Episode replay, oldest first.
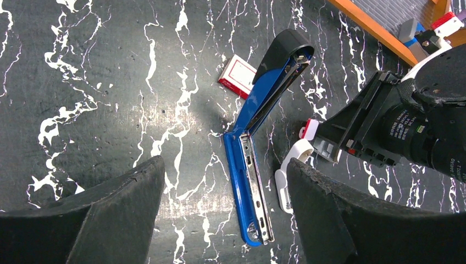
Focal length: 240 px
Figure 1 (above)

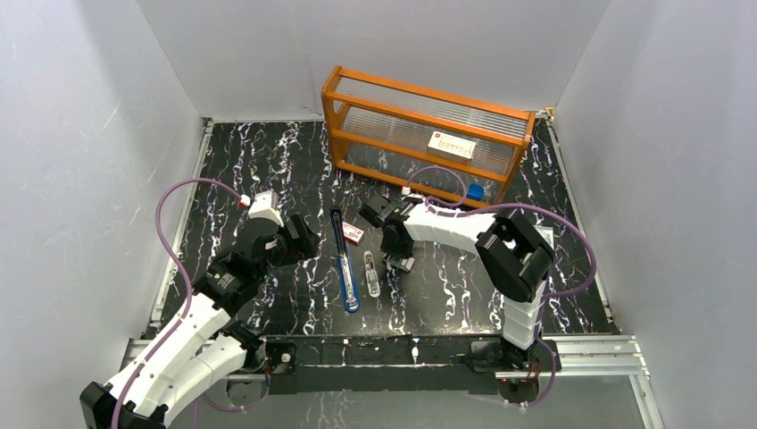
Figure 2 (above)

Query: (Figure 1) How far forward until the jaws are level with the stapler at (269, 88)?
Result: Roughly 0.084m.
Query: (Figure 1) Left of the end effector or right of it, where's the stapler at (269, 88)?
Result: Right.
